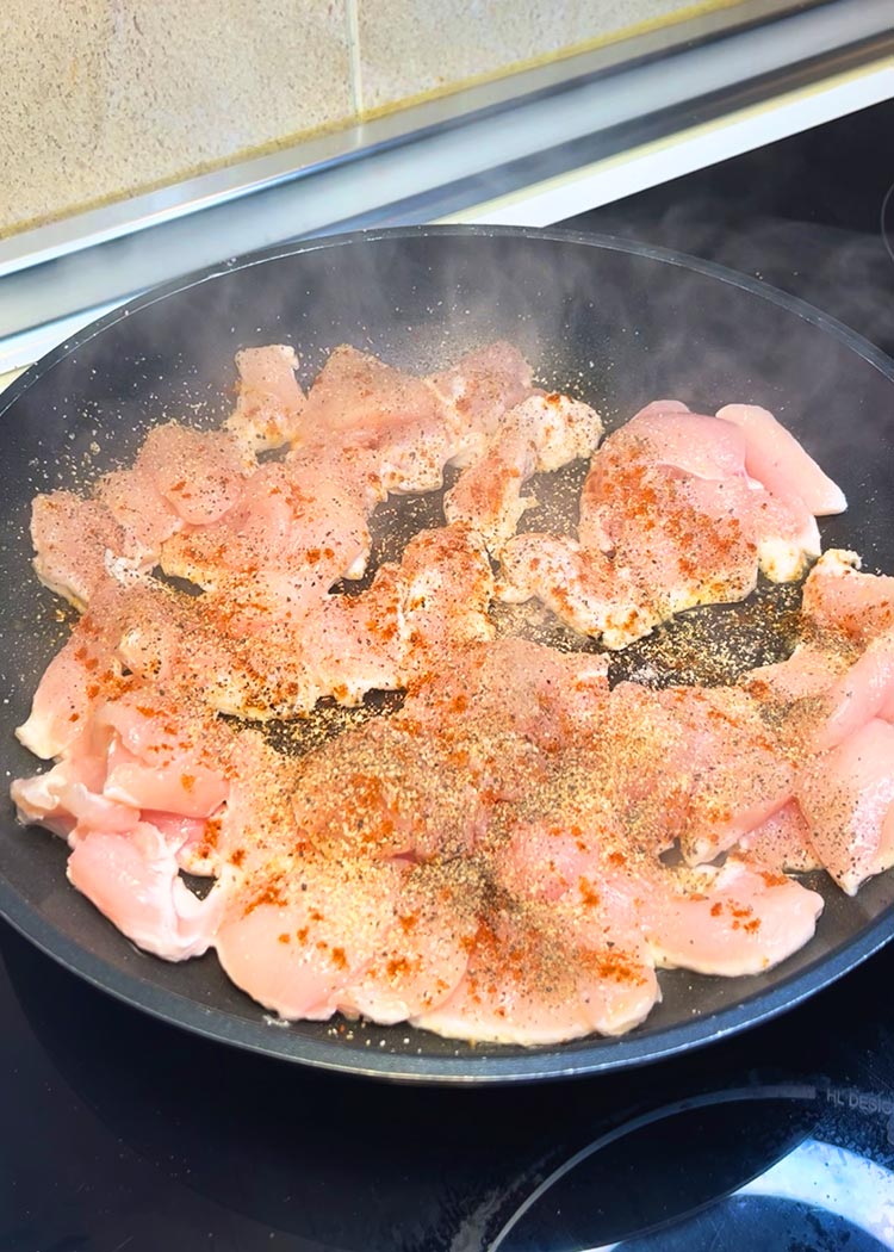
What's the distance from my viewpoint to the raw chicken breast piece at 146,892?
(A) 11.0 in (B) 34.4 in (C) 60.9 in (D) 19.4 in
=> (D)
